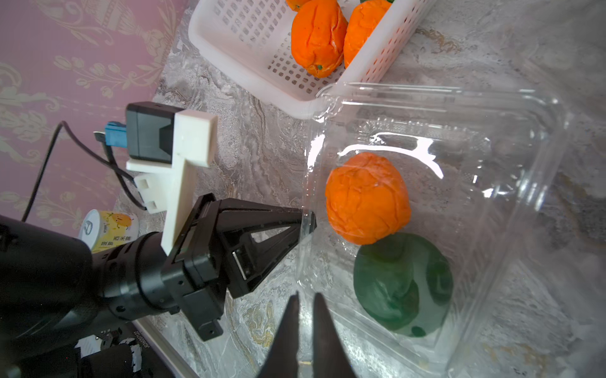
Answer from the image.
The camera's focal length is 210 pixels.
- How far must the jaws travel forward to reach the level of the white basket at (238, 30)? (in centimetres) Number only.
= 31.5
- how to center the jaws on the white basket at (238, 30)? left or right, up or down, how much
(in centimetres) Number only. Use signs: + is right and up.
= (-9.8, +13.9)
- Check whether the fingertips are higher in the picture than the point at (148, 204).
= no
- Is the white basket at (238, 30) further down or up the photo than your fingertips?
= up
